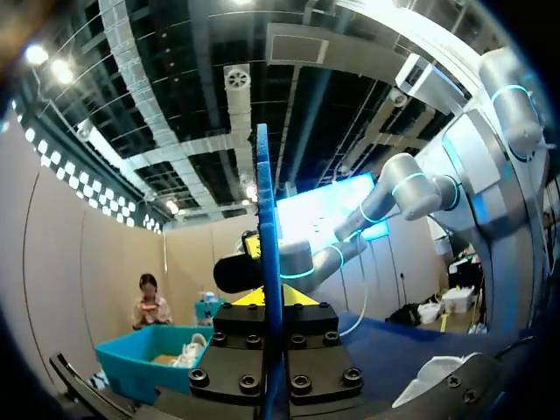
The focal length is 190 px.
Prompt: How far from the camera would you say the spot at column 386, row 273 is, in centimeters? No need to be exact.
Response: 201

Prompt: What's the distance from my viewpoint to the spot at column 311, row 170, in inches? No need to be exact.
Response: 276

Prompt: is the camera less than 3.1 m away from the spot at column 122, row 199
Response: nope

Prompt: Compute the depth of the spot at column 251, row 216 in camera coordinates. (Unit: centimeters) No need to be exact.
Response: 242

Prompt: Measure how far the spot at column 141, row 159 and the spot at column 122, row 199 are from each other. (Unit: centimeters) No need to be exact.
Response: 198

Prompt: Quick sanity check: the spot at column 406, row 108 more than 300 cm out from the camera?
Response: yep

